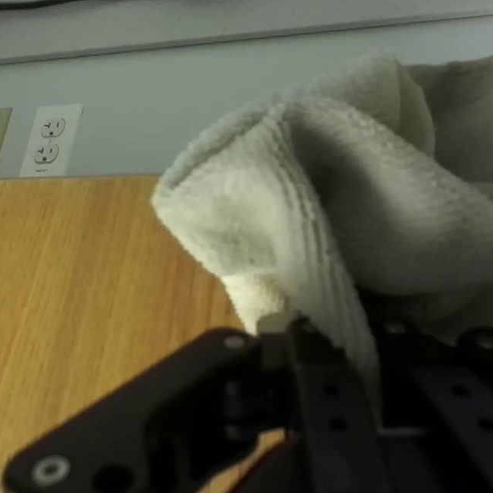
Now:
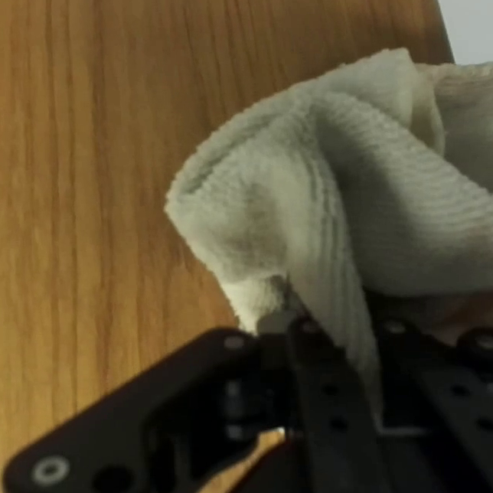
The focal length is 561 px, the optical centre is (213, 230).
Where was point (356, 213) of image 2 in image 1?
moved
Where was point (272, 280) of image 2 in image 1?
moved
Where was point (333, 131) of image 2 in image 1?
moved
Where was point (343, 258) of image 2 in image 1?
moved
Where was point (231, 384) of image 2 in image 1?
on the gripper
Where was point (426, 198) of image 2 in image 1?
moved
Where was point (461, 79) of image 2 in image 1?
moved
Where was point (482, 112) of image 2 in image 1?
moved
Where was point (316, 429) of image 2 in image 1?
on the gripper
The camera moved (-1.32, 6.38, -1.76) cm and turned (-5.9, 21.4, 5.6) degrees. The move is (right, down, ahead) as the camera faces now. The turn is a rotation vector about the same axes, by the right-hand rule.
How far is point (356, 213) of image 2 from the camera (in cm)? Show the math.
Same point in image 1: it moved, so can't triangulate
Depth by eye ≈ 14.1 cm
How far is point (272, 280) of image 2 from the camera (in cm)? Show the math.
Same point in image 1: it moved, so can't triangulate
Depth by eye ≈ 14.9 cm
